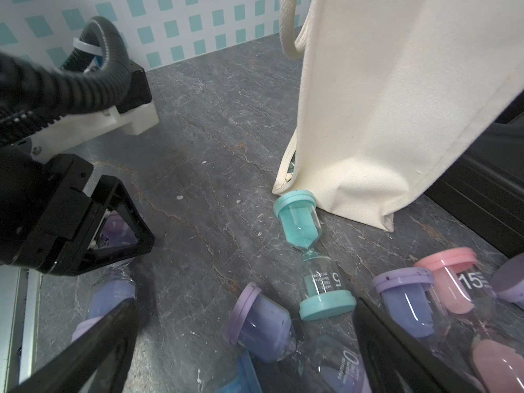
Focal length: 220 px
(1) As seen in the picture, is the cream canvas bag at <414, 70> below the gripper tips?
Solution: no
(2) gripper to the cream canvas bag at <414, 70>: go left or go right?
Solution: right
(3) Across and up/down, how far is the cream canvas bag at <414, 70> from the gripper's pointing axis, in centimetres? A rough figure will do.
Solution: right: 11; up: 9
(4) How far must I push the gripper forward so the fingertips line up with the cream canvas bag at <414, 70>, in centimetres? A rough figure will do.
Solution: 10
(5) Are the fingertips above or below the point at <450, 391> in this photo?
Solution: above
